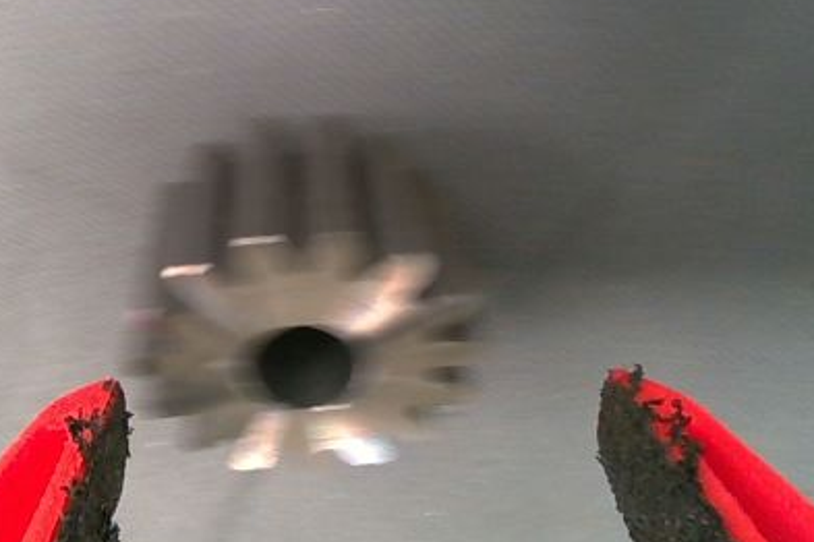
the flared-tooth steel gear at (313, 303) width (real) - 37 mm
